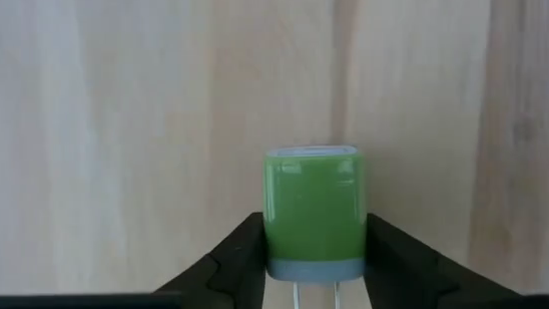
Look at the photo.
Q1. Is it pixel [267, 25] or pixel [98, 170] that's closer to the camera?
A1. Pixel [267, 25]

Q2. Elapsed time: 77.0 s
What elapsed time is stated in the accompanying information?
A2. The stated elapsed time is 77.0 s.

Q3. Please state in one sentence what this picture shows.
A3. The picture shows a green object with pale ends and two thin metal prongs positioned between the black fingers of a gripper, above a light wooden surface.

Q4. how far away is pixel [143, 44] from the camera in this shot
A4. 13.6 cm

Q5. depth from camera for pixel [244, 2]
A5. 12.1 cm

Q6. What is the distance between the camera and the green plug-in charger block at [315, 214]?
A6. 8.4 cm

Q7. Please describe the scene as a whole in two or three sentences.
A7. A pale wooden surface with visible grain fills the background. In the lower part of the view, two black gripper fingers flank a green object with light-coloured ends, and two thin metal prongs extend from its lower end.

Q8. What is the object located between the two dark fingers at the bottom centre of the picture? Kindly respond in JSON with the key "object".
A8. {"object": "green block-like item with pale ends and two metal prongs"}

